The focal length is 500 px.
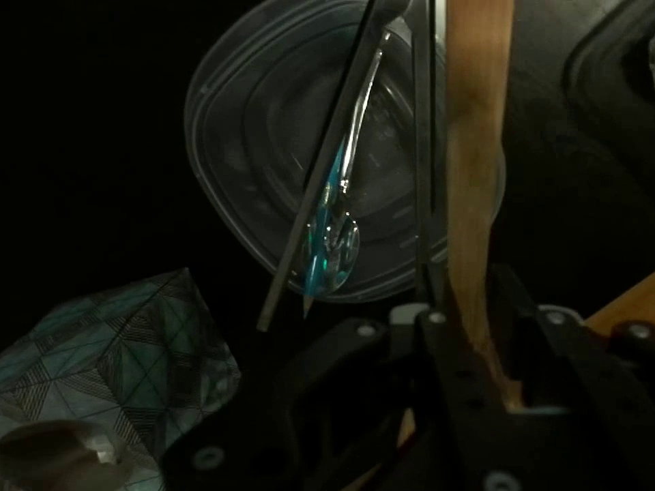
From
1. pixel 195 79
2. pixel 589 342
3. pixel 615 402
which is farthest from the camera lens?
pixel 195 79

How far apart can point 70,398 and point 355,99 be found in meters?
0.23

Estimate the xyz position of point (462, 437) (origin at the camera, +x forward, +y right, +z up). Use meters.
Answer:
(0.077, 0.021, -0.030)

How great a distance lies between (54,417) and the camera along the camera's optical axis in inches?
11.72

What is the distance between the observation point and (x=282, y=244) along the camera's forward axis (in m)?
0.32

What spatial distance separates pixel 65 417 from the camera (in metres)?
0.30

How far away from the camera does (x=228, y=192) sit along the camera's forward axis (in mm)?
297

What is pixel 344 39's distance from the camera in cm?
32.6

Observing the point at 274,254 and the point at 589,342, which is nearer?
the point at 589,342

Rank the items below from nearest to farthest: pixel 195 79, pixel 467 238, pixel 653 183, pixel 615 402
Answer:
pixel 615 402 → pixel 467 238 → pixel 195 79 → pixel 653 183

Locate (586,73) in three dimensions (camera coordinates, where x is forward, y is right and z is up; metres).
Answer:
(0.315, 0.170, 0.113)

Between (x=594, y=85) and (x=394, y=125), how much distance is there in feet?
0.44

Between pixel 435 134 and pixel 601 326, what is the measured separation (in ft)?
0.78

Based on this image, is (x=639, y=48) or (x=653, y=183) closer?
(x=639, y=48)

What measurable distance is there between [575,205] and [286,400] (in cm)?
32.2

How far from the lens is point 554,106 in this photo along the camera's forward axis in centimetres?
32.6

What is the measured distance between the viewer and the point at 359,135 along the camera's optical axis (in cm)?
34.8

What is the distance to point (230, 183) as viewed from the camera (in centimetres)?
30.1

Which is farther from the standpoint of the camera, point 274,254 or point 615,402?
point 274,254

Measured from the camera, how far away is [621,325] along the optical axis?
0.12 m

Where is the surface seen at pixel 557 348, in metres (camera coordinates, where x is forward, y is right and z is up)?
(0.109, 0.052, -0.023)

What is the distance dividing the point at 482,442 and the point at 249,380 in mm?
384
